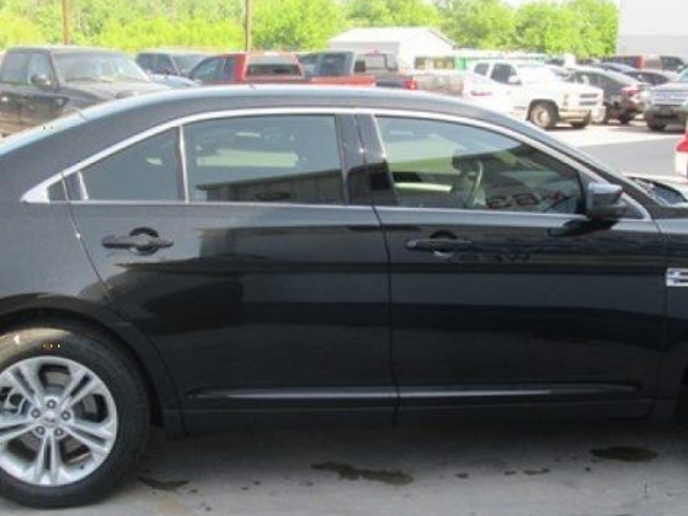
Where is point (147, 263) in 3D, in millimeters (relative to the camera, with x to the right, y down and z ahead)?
(-766, 23, 3799)

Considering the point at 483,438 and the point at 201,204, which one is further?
the point at 483,438

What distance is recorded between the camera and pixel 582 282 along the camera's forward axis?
408 cm

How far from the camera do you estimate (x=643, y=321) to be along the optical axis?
4142 millimetres

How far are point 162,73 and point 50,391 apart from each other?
21.1m

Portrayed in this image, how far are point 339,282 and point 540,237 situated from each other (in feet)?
2.83

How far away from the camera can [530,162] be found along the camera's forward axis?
4.19 m

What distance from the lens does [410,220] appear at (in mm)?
3978

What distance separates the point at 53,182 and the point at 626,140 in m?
19.3

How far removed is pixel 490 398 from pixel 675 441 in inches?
46.5

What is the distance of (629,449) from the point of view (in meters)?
4.58

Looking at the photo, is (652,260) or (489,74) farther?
(489,74)

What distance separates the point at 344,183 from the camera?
4009mm

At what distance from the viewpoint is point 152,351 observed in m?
3.84

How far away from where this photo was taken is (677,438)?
4.72m

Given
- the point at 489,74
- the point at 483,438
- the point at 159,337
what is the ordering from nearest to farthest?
the point at 159,337 → the point at 483,438 → the point at 489,74

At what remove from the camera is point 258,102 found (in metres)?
4.08

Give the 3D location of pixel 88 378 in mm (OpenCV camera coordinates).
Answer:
(-1003, 473, 3808)

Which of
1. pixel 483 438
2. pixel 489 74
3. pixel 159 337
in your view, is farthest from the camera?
pixel 489 74

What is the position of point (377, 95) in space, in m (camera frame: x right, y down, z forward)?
(0.14, -0.70, 4.22)

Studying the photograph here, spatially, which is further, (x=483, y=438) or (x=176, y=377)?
(x=483, y=438)

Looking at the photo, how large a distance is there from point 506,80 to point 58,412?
2176 cm

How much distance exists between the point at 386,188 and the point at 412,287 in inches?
16.8
